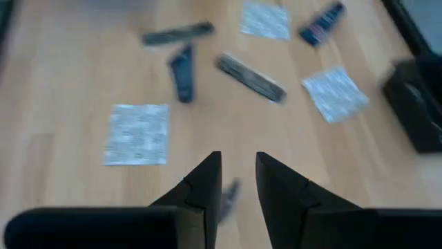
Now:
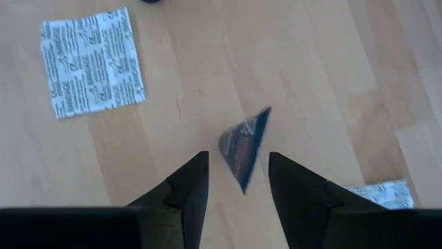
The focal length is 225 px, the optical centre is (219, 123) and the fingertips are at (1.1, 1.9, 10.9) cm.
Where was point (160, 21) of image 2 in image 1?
[187, 114]
